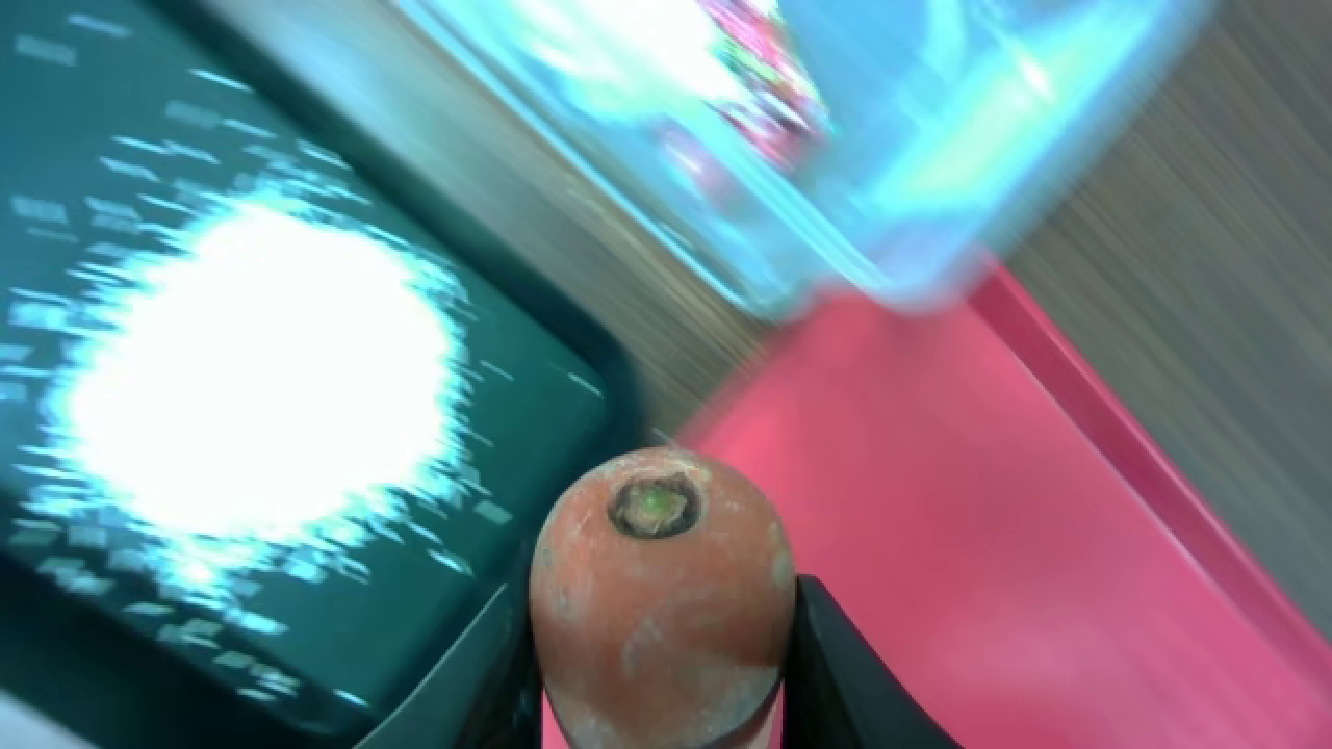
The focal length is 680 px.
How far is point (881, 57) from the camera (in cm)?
28.3
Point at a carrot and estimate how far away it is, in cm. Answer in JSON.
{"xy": [662, 573], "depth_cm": 7.7}
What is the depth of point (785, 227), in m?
0.272
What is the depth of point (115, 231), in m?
0.223
